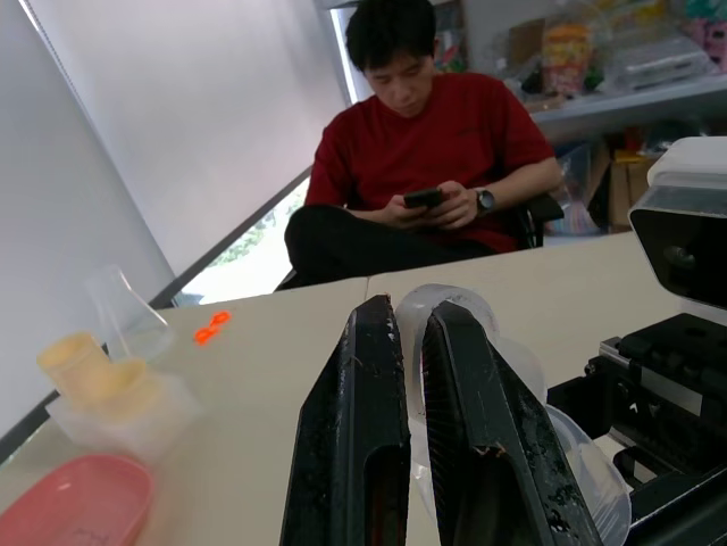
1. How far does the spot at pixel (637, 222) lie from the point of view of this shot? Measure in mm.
About 135 millimeters from the camera.
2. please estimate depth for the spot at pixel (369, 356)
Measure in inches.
Maybe 2.9 inches.
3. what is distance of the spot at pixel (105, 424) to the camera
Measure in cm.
About 40.2 centimeters.
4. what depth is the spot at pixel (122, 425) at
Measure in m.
The depth is 0.400 meters.
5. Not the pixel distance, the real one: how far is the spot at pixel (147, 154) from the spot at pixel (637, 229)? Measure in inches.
That's roughly 39.7 inches.
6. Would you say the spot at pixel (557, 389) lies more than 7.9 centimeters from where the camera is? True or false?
true
